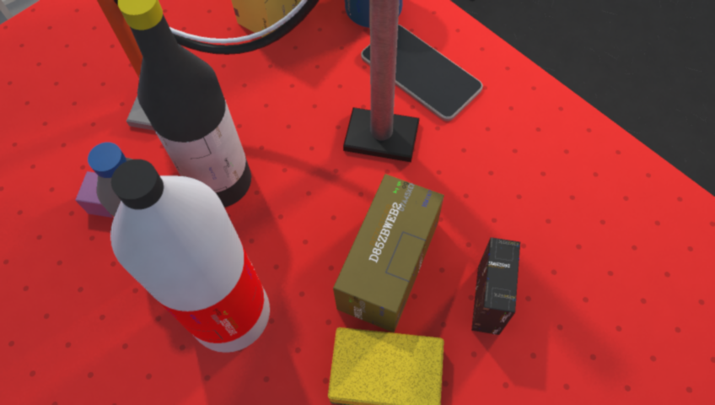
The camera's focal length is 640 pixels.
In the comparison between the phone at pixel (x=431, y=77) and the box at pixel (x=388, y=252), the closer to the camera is the box.
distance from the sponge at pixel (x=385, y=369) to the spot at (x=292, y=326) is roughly 0.117 meters
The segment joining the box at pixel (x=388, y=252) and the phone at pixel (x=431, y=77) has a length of 0.281 meters.
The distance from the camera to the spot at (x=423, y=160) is 0.779 meters.
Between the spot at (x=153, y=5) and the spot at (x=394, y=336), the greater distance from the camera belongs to the spot at (x=394, y=336).
